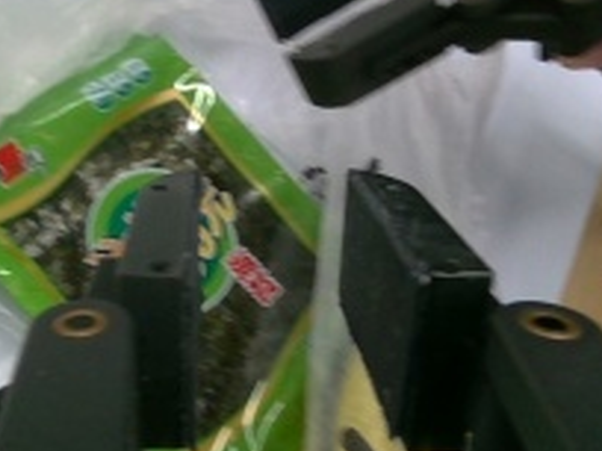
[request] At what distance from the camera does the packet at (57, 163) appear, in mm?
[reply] About 191 millimeters
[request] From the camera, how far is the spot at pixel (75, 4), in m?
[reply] About 0.237 meters
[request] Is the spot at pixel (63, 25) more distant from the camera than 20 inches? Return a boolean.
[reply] False
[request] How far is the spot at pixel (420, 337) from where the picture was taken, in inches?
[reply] About 3.3 inches
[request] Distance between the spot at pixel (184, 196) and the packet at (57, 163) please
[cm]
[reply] About 11.0 centimeters
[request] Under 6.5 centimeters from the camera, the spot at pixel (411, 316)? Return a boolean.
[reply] False
